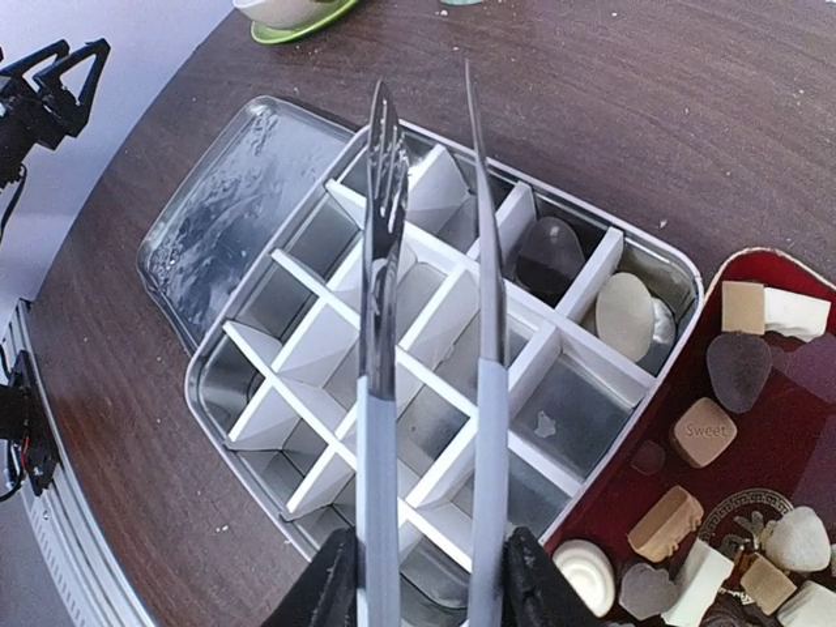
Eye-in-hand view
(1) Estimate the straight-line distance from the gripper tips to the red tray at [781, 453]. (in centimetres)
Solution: 17.0
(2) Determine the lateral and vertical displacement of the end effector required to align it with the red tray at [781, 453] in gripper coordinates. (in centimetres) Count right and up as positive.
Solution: [16.0, -3.2]
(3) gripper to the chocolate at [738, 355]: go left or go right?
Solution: right
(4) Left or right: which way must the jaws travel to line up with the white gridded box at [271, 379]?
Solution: left
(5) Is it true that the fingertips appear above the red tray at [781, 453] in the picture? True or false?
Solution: False.
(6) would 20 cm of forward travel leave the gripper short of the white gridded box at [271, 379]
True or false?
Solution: False.
